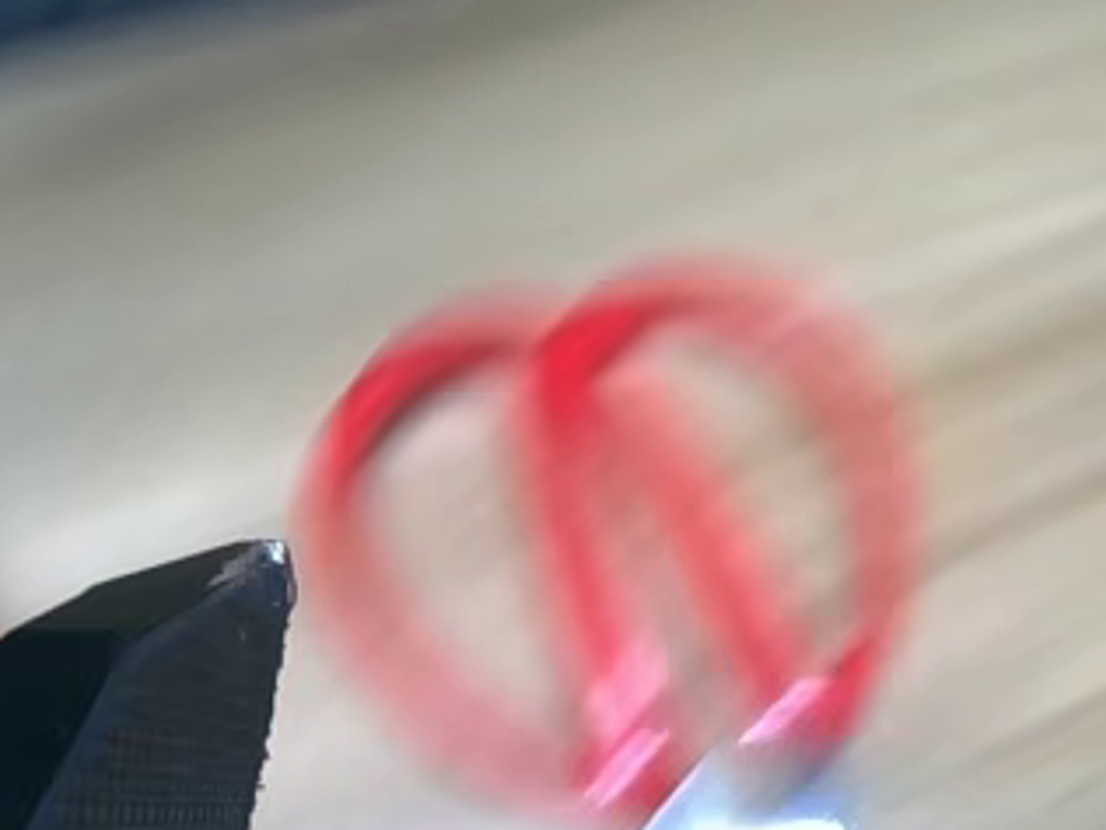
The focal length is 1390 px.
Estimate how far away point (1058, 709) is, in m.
0.202
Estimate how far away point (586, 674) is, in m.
0.202
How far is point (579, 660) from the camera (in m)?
0.203
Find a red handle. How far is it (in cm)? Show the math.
Position in the image: (565, 450)
Endpoints: (327, 609), (908, 499)
Size in the image = √((908 − 327)² + (609 − 499)²) = 591 px
Physical size ≈ 9.1 cm
Depth = focal length × physical size / size in the image = 1390 × 9.1 / 591 = 21.4 cm
